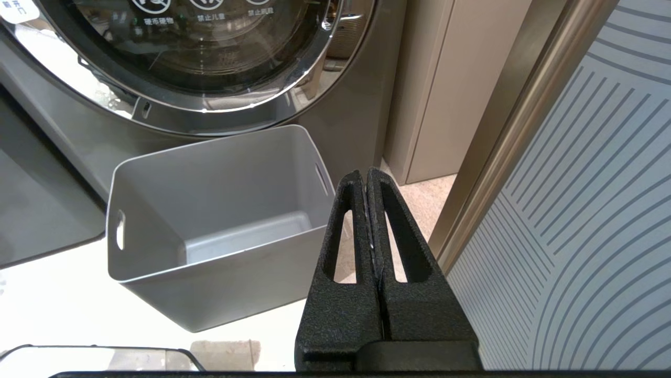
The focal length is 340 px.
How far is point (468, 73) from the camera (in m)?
0.688
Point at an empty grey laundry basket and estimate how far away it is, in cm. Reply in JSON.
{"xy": [220, 231], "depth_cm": 83.7}
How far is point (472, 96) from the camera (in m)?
0.741
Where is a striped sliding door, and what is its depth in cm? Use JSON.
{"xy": [577, 236], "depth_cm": 31.2}
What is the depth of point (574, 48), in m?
0.206
